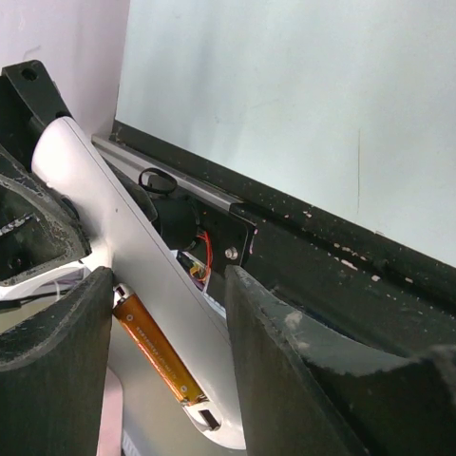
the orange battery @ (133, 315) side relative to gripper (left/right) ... left
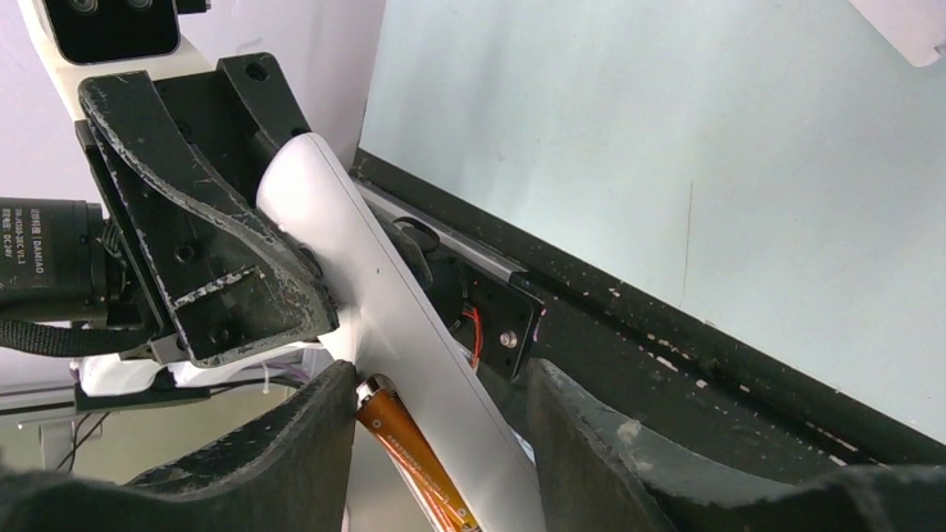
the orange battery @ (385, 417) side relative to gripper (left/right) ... left
